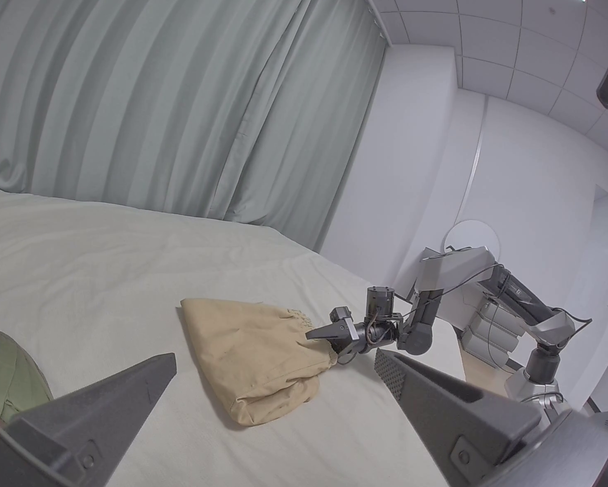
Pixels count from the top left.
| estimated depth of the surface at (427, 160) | 1877 millimeters. |
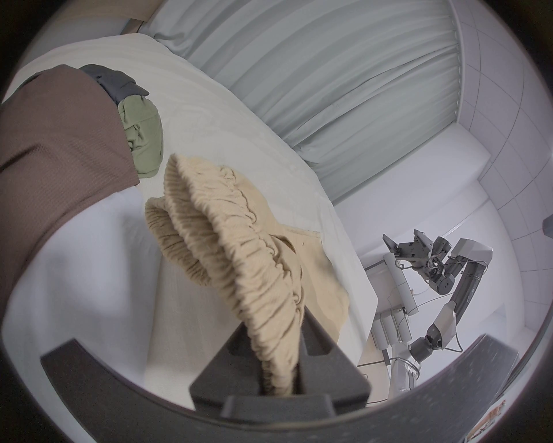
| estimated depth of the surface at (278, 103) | 943 millimeters. |
